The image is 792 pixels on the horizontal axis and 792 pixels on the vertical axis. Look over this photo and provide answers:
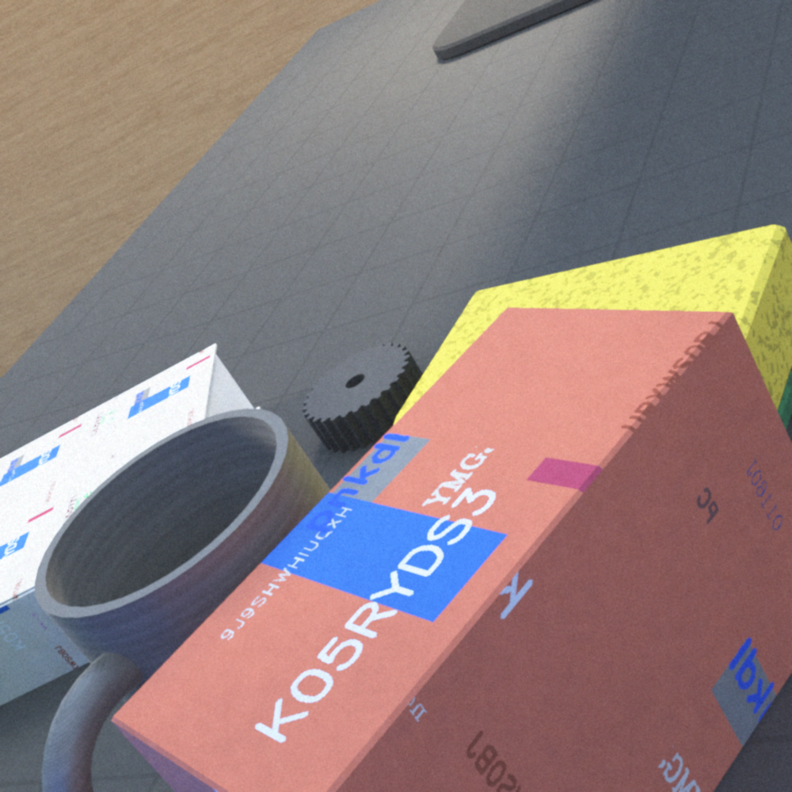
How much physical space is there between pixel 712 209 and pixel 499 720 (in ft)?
0.94

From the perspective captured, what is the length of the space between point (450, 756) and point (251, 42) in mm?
3363

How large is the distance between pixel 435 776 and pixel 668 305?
0.18 metres

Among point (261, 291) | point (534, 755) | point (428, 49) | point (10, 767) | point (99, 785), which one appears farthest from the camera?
point (428, 49)

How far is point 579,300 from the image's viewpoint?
365mm

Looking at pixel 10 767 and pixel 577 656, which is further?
pixel 10 767

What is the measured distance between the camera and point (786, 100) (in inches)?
19.20

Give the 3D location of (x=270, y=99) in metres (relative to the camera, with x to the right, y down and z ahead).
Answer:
(-0.102, -0.240, 0.977)

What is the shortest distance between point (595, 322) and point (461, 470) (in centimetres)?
4.7

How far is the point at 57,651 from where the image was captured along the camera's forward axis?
0.41m

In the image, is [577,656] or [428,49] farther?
[428,49]

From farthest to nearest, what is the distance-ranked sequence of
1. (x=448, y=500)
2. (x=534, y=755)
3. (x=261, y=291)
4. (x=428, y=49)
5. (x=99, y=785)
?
(x=428, y=49) > (x=261, y=291) > (x=99, y=785) > (x=448, y=500) > (x=534, y=755)

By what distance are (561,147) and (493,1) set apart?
0.29 m

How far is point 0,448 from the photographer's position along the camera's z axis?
627mm

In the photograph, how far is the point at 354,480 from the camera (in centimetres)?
25.6

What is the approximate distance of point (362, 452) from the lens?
0.43 m

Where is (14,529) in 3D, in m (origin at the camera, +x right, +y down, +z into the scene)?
(-0.139, 0.049, 0.440)

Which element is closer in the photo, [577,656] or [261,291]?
[577,656]

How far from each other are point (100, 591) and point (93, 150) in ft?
11.53

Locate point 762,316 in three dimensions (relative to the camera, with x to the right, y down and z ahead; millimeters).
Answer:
(97, -21, 319)

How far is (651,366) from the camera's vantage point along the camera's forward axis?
23.4 cm

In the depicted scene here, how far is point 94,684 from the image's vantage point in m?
0.25

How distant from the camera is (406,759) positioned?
193mm
